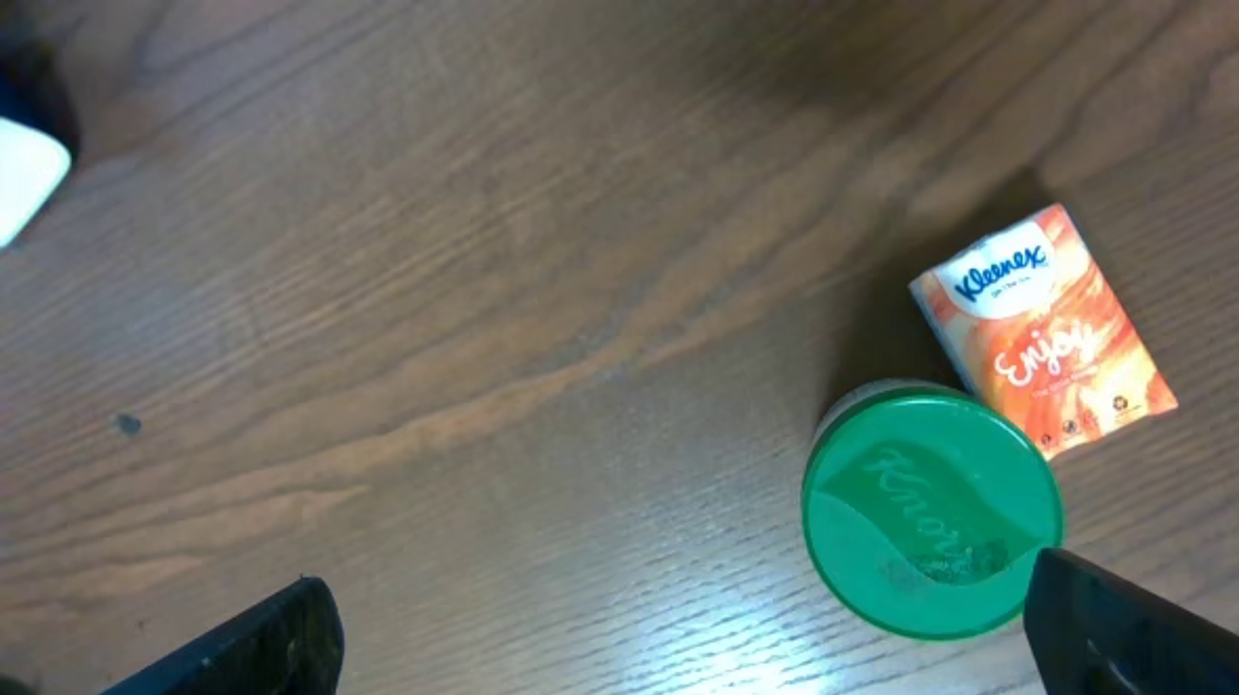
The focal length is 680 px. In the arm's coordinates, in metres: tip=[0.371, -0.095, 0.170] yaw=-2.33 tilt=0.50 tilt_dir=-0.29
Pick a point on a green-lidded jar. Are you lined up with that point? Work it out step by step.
Green-lidded jar: at (931, 492)
Going straight down, the gripper lands at: (777, 470)
Error right in the image ≈ 0.046 m
Error up in the image ≈ 0.005 m (measured parallel to the ground, though from here the point appears below the landing spot)
Image right, in the arm's axes = (cos(yaw), sin(yaw)) = (cos(-2.33), sin(-2.33)) = (-0.688, -0.725)
Image up, in the arm's axes = (-sin(yaw), cos(yaw)) = (0.725, -0.688)
Move = error right * image right + error up * image up = 0.046 * (-0.688, -0.725) + 0.005 * (0.725, -0.688) = (-0.028, -0.037) m
New position = tip + move = (0.371, -0.095) + (-0.028, -0.037) = (0.343, -0.132) m
Distance to move = sqrt((-0.028)^2 + (-0.037)^2) = 0.046 m
Lined up (within 0.02 m)? 0.046 >= 0.02, so no
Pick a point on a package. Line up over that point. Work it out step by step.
Package: at (1019, 305)
Going straight down, the gripper lands at: (777, 470)
Error right in the image ≈ 0.079 m
Error up in the image ≈ 0.059 m
Image right, in the arm's axes = (cos(yaw), sin(yaw)) = (cos(-2.33), sin(-2.33)) = (-0.688, -0.725)
Image up, in the arm's axes = (-sin(yaw), cos(yaw)) = (0.725, -0.688)
Move = error right * image right + error up * image up = 0.079 * (-0.688, -0.725) + 0.059 * (0.725, -0.688) = (-0.012, -0.098) m
New position = tip + move = (0.371, -0.095) + (-0.012, -0.098) = (0.359, -0.193) m
Distance to move = sqrt((-0.012)^2 + (-0.098)^2) = 0.099 m
Lined up before moving (within 0.02 m)? 0.099 >= 0.02, so no
